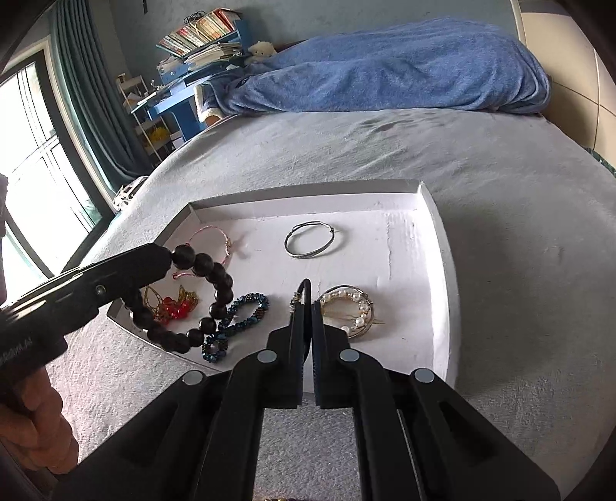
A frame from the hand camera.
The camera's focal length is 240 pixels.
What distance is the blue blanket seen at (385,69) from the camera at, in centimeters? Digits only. 57.2
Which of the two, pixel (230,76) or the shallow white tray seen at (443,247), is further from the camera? pixel (230,76)
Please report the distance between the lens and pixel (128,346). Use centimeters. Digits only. 18.8
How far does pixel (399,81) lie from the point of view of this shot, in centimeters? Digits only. 56.9
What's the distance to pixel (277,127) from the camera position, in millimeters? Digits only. 613
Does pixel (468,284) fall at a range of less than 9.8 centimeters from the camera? No.
